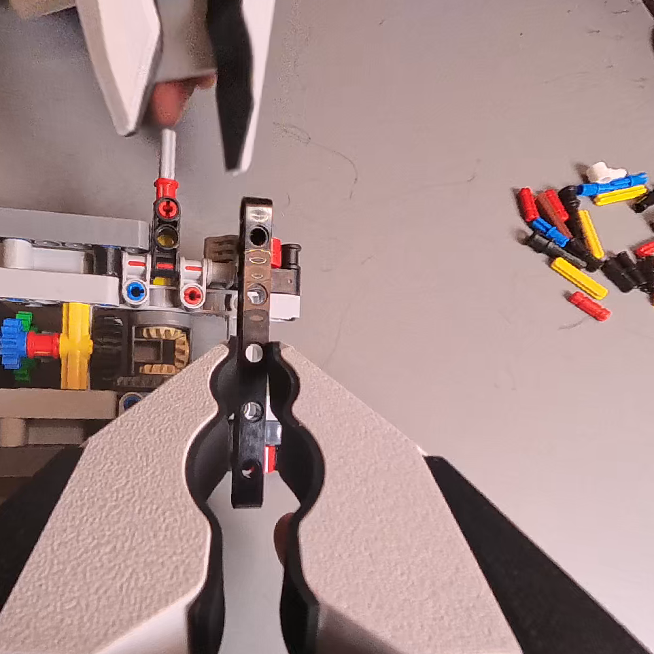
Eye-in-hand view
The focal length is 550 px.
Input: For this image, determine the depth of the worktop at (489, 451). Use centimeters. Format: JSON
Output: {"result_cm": 20}
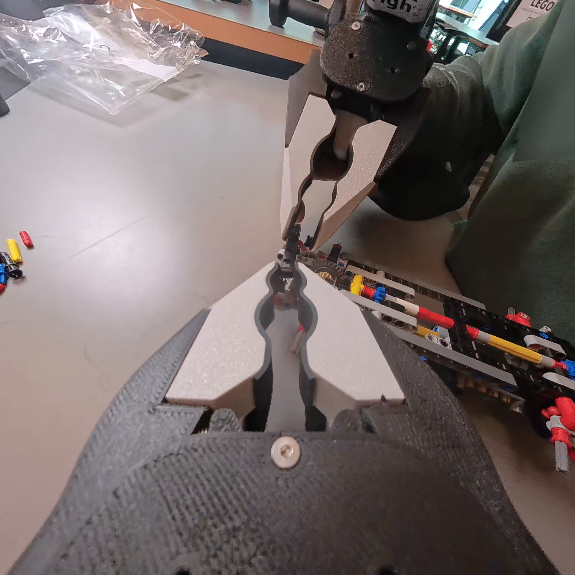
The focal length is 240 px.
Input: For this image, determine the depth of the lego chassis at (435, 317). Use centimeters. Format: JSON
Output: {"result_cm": 17}
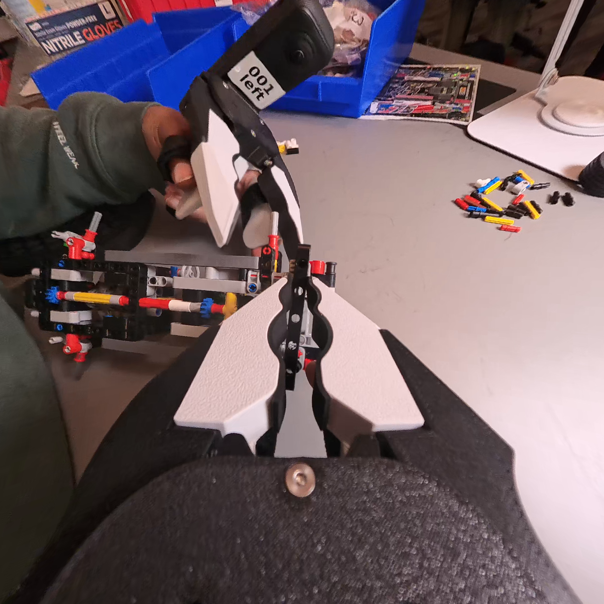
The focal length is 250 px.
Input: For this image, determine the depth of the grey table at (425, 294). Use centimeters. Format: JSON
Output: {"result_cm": 22}
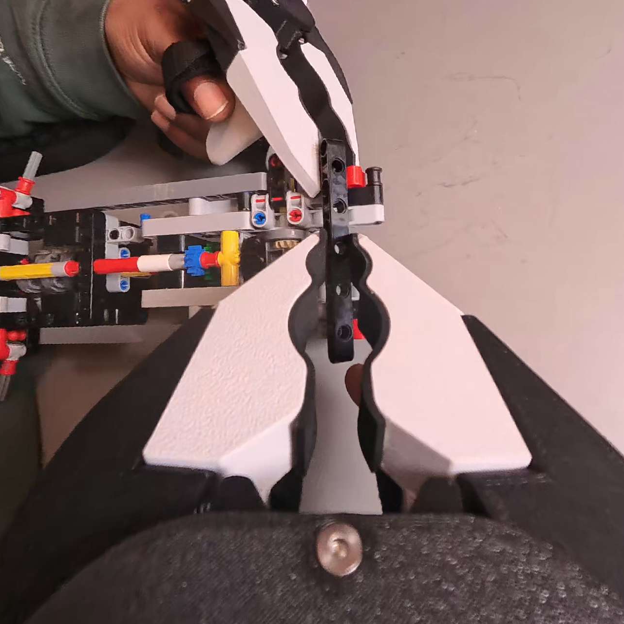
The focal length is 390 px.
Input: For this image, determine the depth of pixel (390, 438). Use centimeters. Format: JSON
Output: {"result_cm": 7}
